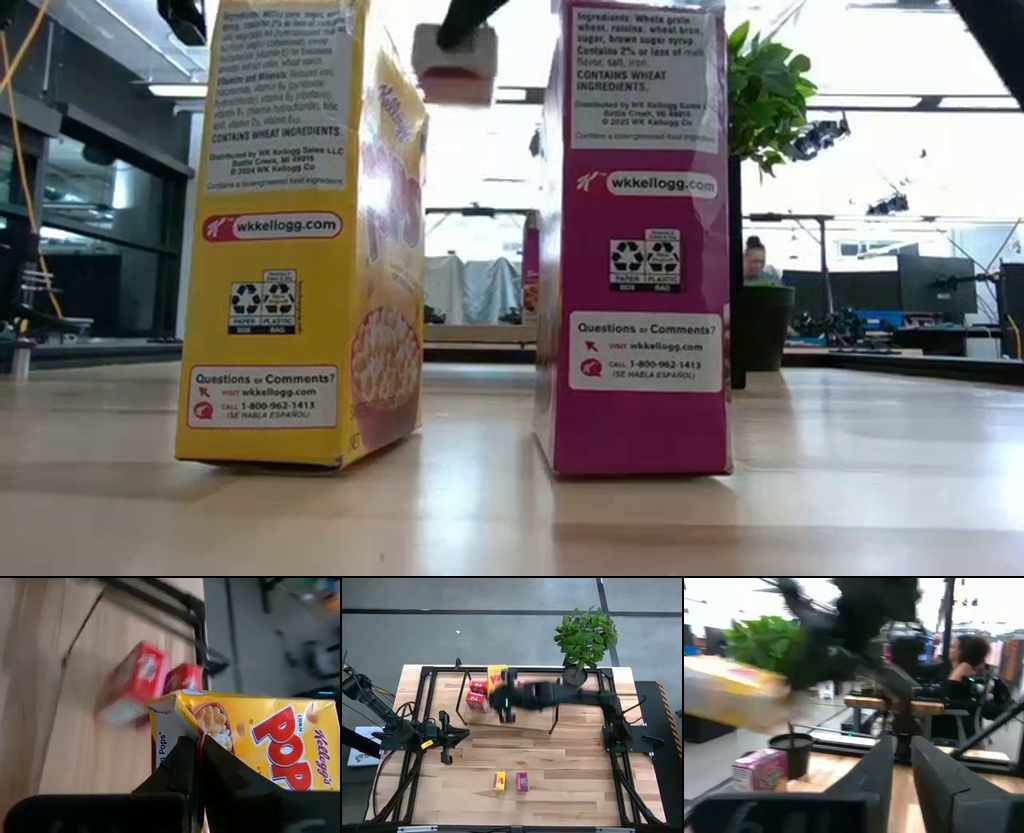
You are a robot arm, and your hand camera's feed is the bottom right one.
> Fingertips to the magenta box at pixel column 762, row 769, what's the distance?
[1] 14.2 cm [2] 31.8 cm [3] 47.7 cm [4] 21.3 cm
[2] 31.8 cm
